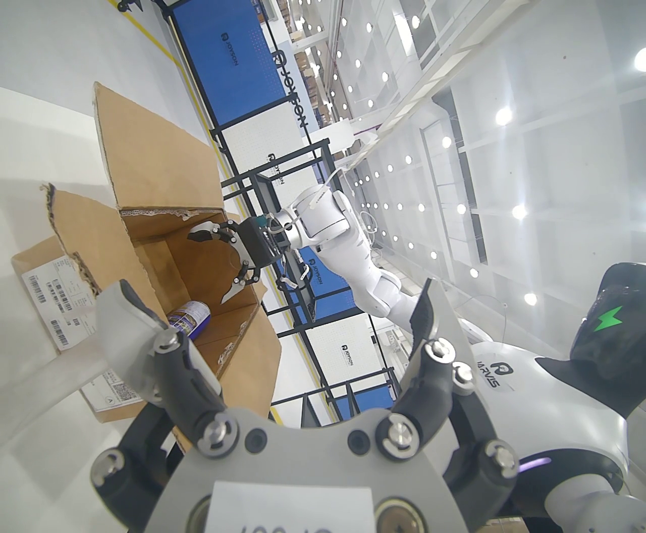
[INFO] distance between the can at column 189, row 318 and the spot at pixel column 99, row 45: 219 centimetres
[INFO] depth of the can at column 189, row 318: 44 centimetres
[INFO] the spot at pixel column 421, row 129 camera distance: 501 centimetres
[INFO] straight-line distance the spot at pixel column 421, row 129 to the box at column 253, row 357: 609 centimetres
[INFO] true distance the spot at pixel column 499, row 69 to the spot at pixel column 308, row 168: 363 centimetres
